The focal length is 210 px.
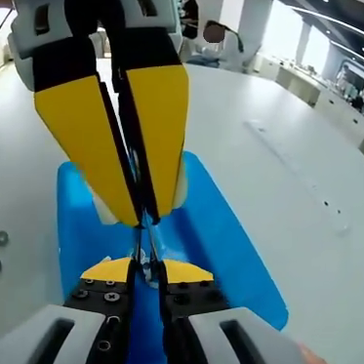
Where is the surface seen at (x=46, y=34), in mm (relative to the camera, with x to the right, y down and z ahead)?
(-48, -55, 50)

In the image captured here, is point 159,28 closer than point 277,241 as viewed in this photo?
Yes

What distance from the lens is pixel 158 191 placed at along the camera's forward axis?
0.194 feet

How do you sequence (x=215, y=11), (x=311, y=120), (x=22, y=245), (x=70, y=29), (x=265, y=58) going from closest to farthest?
(x=70, y=29)
(x=22, y=245)
(x=311, y=120)
(x=265, y=58)
(x=215, y=11)

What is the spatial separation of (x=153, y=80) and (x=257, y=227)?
0.652 feet

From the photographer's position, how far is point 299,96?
2.47 m

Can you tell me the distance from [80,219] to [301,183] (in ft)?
1.03

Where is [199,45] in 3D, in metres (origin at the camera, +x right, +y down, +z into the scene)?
(0.280, -1.654, 2.133)

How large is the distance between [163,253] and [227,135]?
24.2 cm

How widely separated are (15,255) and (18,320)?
5.8 cm

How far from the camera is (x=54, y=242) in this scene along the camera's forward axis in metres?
0.14

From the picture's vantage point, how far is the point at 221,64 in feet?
6.32

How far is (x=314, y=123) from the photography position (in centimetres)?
57.7

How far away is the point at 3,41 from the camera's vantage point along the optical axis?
2002 millimetres

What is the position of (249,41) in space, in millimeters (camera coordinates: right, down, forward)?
(828, -1526, 1837)

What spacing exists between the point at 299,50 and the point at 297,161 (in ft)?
17.66

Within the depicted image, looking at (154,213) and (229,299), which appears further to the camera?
(229,299)

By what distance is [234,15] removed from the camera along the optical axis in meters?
2.82

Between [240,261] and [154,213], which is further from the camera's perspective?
[240,261]

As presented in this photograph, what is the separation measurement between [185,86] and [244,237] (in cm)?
11.2

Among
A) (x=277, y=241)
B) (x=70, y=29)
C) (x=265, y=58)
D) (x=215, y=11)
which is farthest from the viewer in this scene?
(x=215, y=11)

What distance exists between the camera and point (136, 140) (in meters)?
0.06

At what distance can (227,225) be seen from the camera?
152 mm
